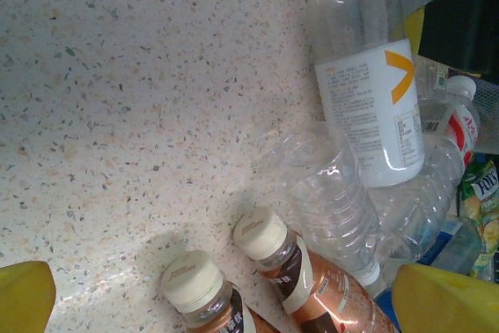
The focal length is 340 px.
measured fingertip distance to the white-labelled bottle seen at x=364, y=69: 19.3 cm
